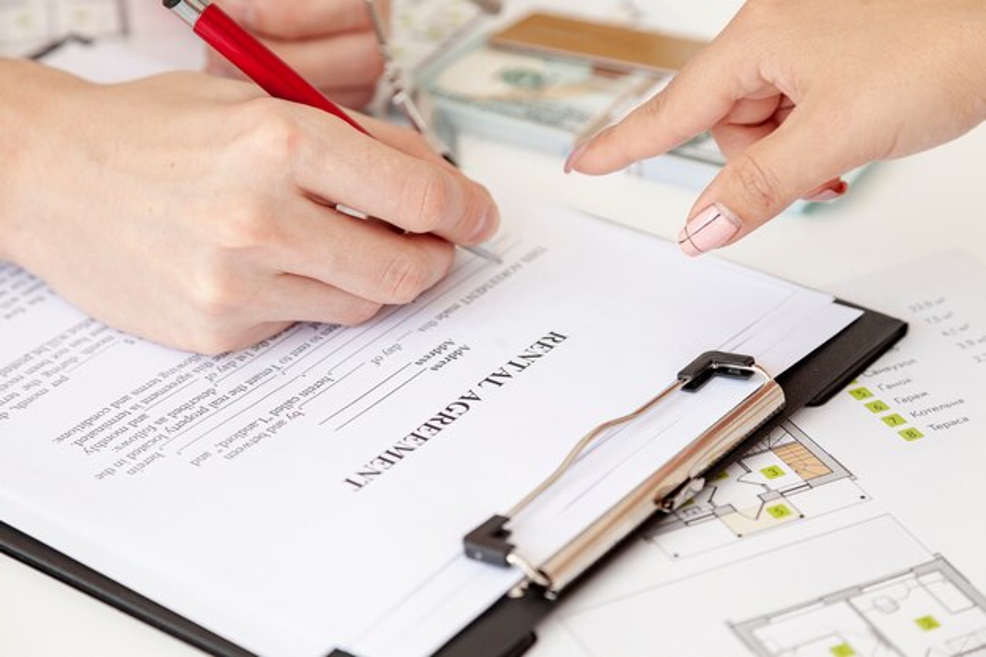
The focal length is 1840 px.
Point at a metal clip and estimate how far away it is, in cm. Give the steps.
Position in the image: (646, 493)
Edges: (501, 566), (769, 377)
Apparent span = √((769 − 501)² + (566 − 377)²) = 328 px
Physical span ≈ 10.3 cm
Distance from the camera = focal length × physical span / apparent span = 1840 × 10.3 / 328 = 57.8 cm
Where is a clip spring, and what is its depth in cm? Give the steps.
Position in the image: (498, 525)
Edges: (485, 563), (750, 358)
Apparent span = √((750 − 485)² + (563 − 358)²) = 335 px
Physical span ≈ 10.2 cm
Distance from the camera = focal length × physical span / apparent span = 1840 × 10.2 / 335 = 56.0 cm
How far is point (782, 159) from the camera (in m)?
0.603
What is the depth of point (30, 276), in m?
0.716
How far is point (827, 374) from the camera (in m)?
0.631
